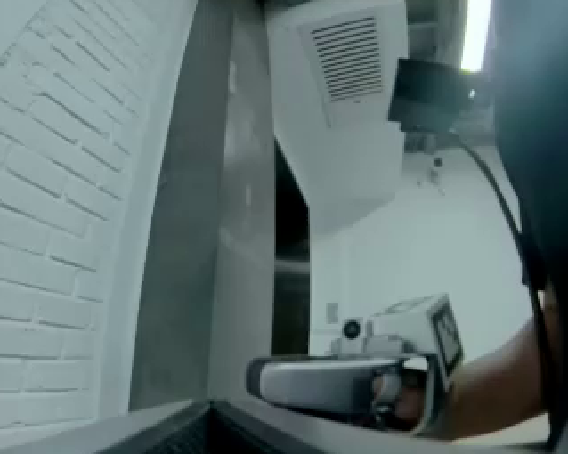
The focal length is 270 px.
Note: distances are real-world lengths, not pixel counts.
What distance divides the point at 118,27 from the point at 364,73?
1.669m

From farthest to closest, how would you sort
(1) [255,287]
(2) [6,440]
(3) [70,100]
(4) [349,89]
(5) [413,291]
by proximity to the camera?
(5) [413,291]
(4) [349,89]
(1) [255,287]
(3) [70,100]
(2) [6,440]

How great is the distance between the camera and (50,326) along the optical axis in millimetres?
329

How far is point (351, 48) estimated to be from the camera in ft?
5.428

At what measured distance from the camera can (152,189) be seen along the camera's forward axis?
0.634 meters

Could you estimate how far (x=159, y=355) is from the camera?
0.467 metres

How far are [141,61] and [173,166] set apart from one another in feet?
1.233

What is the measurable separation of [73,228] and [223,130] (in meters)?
0.424

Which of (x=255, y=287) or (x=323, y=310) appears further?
(x=323, y=310)

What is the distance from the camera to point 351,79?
1.909m

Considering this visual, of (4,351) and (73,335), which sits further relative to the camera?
(73,335)

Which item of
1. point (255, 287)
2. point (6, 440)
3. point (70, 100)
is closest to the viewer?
point (6, 440)

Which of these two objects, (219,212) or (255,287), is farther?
(255,287)

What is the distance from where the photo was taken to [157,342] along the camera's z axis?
0.479m

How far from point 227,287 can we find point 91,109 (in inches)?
20.24

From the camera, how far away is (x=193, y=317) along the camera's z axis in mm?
486

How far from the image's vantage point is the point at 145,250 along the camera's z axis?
1.895 feet

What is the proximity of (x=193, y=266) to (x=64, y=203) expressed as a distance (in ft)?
0.963

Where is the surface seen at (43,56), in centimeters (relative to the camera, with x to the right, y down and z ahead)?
(-46.0, -39.5, 37.8)

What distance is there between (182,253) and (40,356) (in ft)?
1.172

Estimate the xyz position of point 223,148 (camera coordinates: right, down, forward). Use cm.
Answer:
(-13.7, -19.0, 63.2)

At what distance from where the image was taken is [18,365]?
25.4 centimetres

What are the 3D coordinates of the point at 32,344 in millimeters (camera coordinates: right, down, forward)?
(-410, 193, 289)
